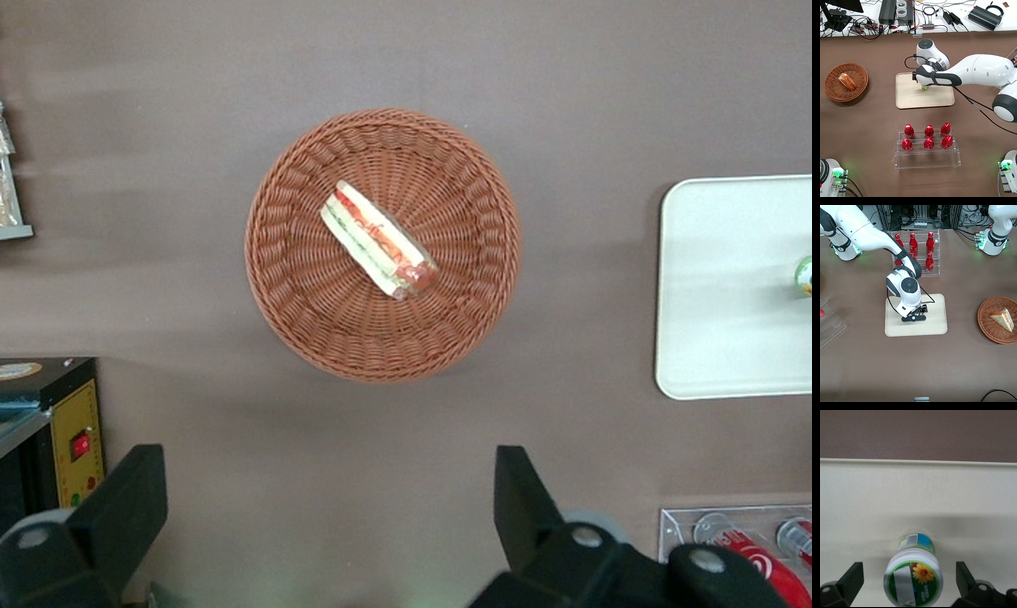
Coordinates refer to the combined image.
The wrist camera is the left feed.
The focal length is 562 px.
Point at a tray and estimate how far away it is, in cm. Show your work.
Position in the image: (735, 283)
Edge pixels: (744, 178), (744, 397)
Apparent span = 397 - 178 = 219 px
Physical span ~ 25.9 cm
Distance from the camera = focal length * physical span / apparent span = 562 * 25.9 / 219 = 66.5 cm
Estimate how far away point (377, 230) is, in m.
0.556
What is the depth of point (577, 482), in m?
0.688
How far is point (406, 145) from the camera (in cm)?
59.2
